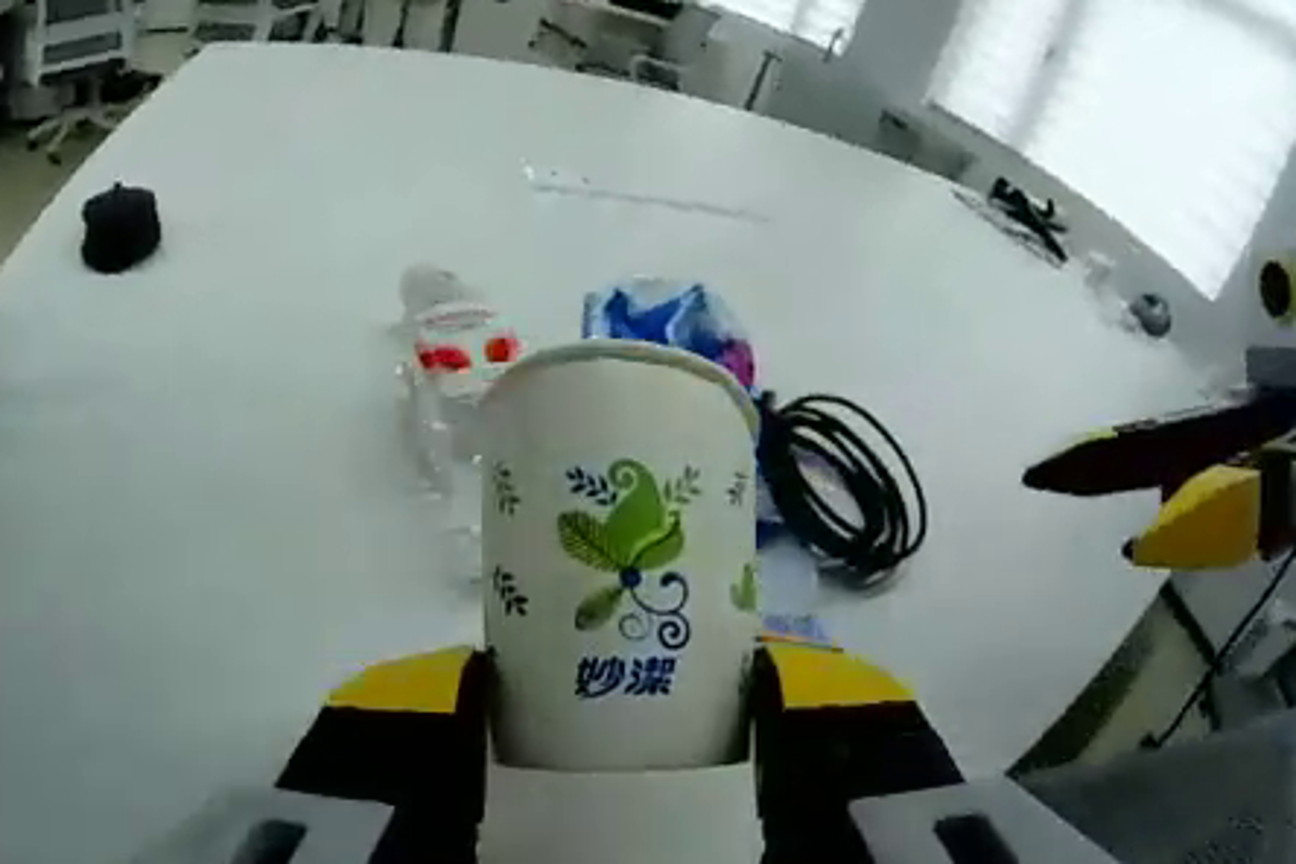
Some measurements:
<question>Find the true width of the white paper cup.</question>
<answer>5.1 cm</answer>
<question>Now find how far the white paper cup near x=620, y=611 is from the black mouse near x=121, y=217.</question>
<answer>40.7 cm</answer>
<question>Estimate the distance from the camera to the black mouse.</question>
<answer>29.4 cm</answer>
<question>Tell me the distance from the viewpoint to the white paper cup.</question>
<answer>9.6 cm</answer>
